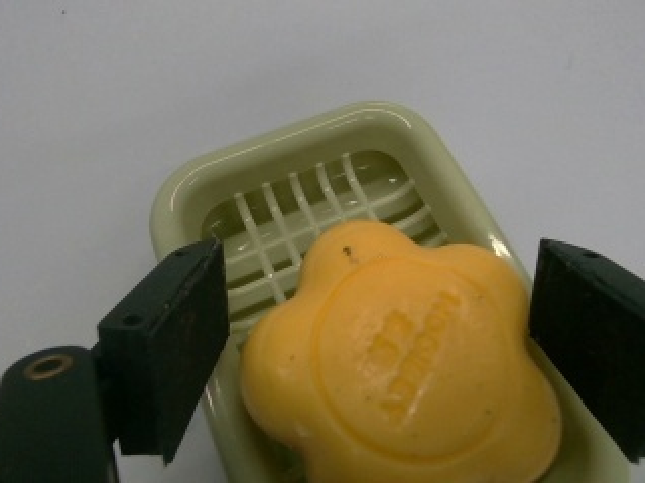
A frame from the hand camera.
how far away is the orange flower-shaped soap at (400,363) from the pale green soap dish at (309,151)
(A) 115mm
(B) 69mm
B

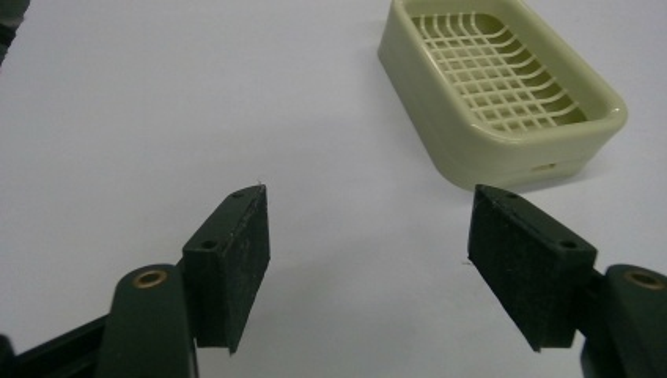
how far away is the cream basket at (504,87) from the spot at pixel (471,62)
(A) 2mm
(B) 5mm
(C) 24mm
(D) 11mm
C

